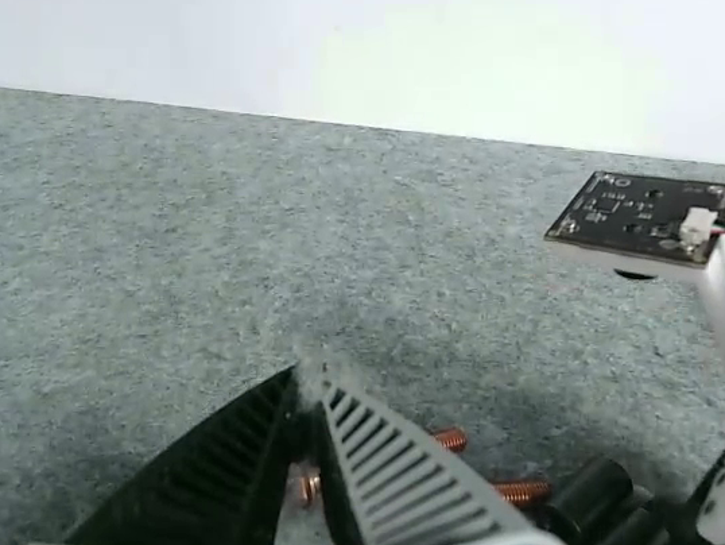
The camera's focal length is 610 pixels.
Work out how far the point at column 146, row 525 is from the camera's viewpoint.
8.2 centimetres.

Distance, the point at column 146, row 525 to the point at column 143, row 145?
36.7 centimetres.

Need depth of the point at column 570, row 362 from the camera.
28.0 centimetres.

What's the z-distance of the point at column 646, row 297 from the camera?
32.1 centimetres.

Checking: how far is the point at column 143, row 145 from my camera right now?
40.8 centimetres.

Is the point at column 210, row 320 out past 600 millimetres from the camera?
No.

